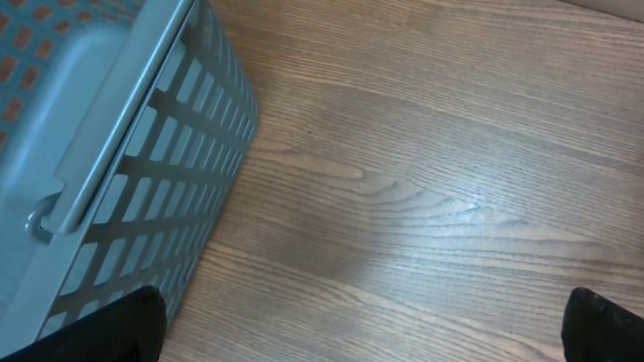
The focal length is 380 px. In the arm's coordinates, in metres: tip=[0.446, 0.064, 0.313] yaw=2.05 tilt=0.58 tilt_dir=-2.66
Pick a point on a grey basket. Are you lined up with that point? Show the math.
Grey basket: at (120, 108)
Where the gripper would land: (355, 241)
Gap right in the image ≈ -0.095 m
Gap up in the image ≈ 0.065 m
Image right, in the arm's axes = (cos(yaw), sin(yaw)) = (cos(2.05), sin(2.05)) = (-0.461, 0.887)
Image up, in the arm's axes = (-sin(yaw), cos(yaw)) = (-0.887, -0.461)
Move = gap right * image right + gap up * image up = -0.095 * (-0.461, 0.887) + 0.065 * (-0.887, -0.461) = (-0.014, -0.114) m
New position = tip + move = (0.446, 0.064) + (-0.014, -0.114) = (0.432, -0.050) m
Distance to move = sqrt((-0.014)^2 + (-0.114)^2) = 0.115 m
Lined up (within 0.02 m)? 0.115 >= 0.02, so no
